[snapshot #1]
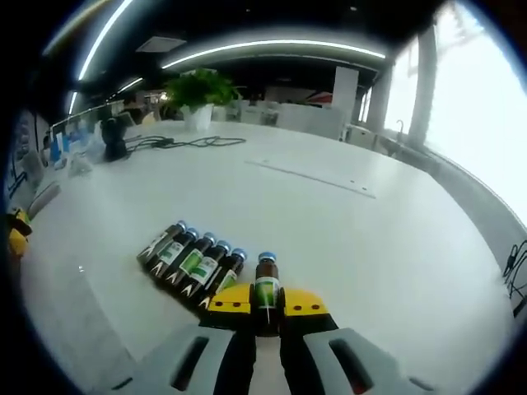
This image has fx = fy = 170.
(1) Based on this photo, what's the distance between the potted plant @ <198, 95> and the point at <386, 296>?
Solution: 33.6 inches
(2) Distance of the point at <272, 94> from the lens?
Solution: 178.2 inches
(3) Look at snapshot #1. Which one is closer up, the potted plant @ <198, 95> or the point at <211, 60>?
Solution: The potted plant @ <198, 95>
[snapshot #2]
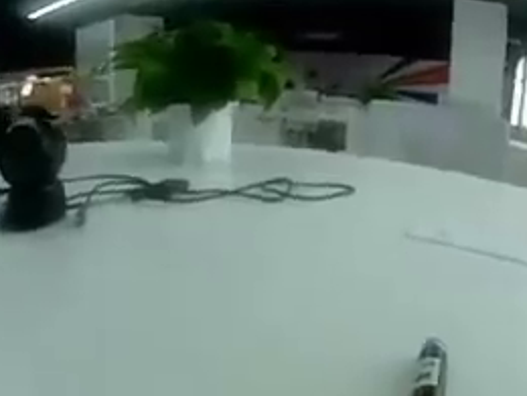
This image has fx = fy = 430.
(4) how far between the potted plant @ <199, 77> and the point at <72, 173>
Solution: 13.0 inches
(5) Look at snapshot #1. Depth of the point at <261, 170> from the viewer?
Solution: 14.3 inches
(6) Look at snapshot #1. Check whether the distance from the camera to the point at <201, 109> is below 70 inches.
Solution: Yes
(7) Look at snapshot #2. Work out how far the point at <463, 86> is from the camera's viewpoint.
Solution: 188.1 inches
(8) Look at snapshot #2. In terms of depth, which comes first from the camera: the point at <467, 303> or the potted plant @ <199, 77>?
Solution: The point at <467, 303>
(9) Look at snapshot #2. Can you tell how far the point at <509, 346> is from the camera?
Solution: 9.6 inches
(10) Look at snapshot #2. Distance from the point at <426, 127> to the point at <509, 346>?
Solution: 54.0 inches
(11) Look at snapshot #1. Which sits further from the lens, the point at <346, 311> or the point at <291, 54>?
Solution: The point at <291, 54>
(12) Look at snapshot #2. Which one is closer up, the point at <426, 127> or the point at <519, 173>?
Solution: The point at <426, 127>
